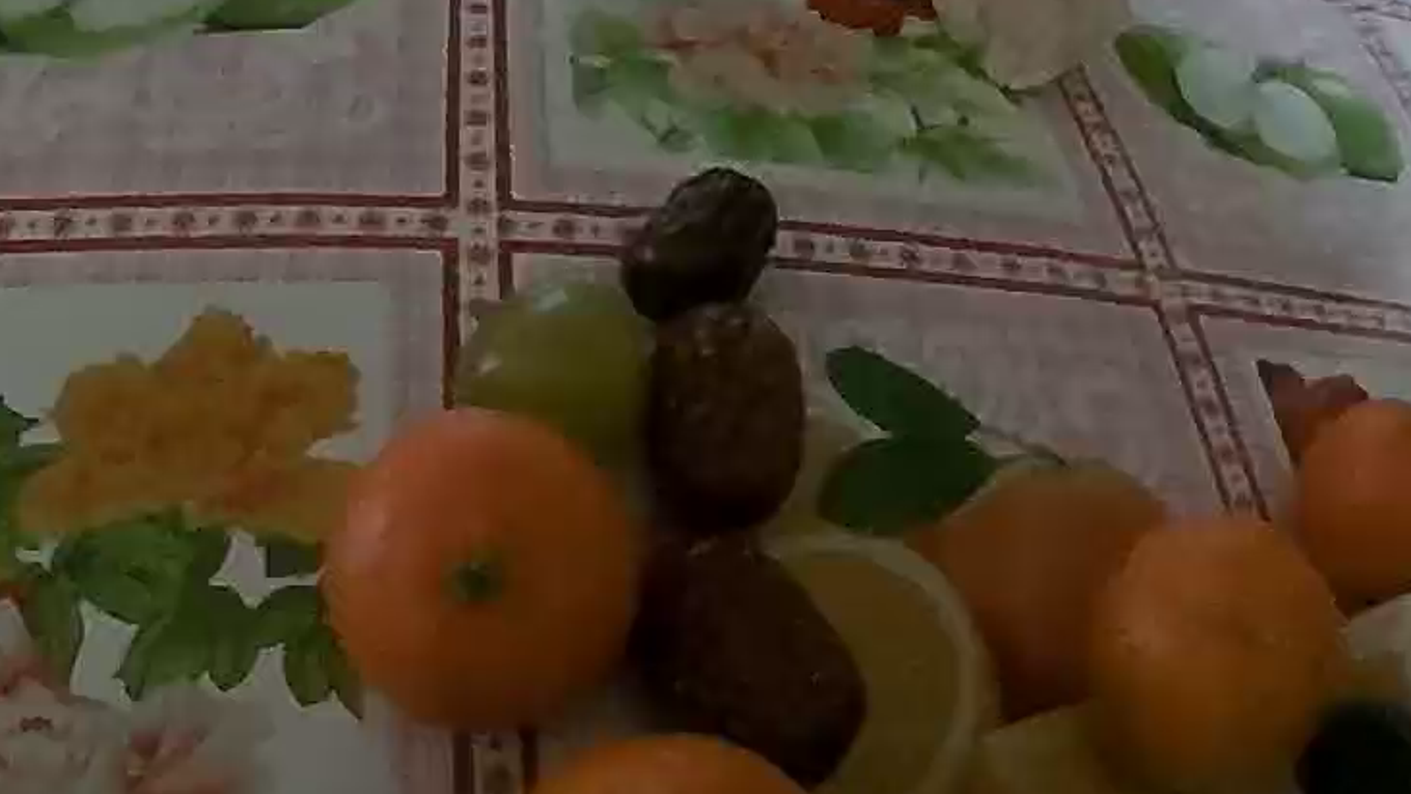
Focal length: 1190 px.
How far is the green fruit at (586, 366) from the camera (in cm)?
14.4
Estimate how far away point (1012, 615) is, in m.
0.156
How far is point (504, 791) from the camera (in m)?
0.131
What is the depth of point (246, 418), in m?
0.146
